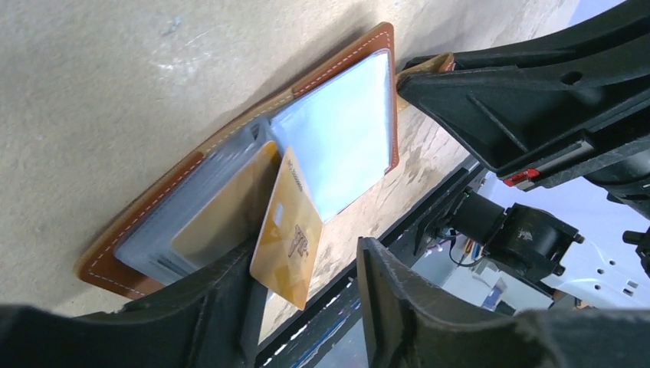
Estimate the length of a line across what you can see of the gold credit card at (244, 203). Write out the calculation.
True size ≈ 4.8 cm
Edge pixels: (190, 261), (277, 169)
Size in pixels = √((277 − 190)² + (261 − 169)²) = 127 px
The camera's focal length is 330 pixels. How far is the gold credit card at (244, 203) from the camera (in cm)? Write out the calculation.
Distance from the camera = focal length × true size ÷ size in pixels = 330 × 4.8 ÷ 127 = 12.5 cm
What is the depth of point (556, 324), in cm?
3.2
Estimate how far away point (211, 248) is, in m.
0.125
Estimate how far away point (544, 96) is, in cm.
16.9
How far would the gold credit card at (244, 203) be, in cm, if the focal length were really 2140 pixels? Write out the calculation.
Distance from the camera = focal length × true size ÷ size in pixels = 2140 × 4.8 ÷ 127 = 80.9 cm
